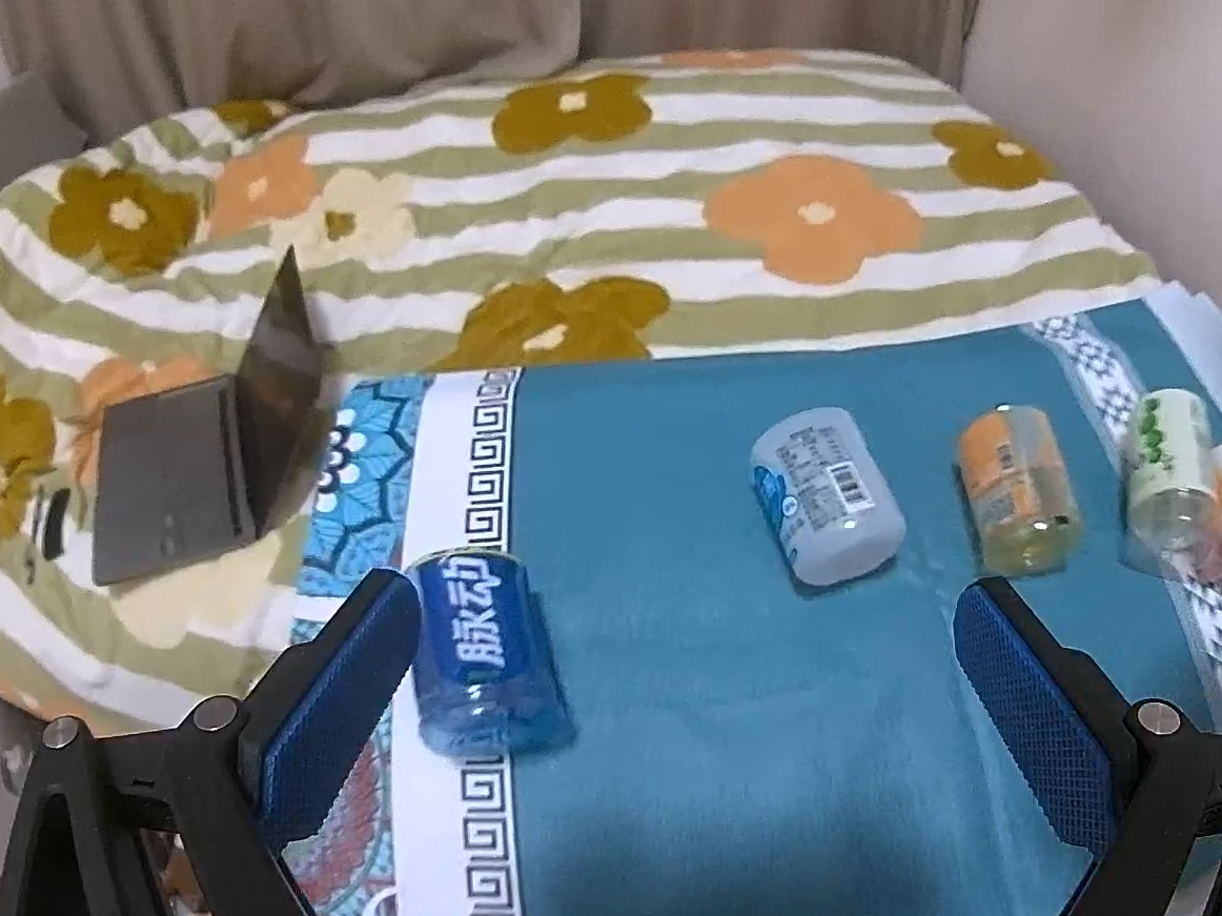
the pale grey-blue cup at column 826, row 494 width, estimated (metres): 0.062
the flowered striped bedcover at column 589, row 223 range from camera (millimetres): 830
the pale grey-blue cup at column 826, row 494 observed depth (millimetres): 302
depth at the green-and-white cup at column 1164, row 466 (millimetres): 315
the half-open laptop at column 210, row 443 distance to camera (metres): 0.614
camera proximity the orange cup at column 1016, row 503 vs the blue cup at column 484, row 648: blue cup
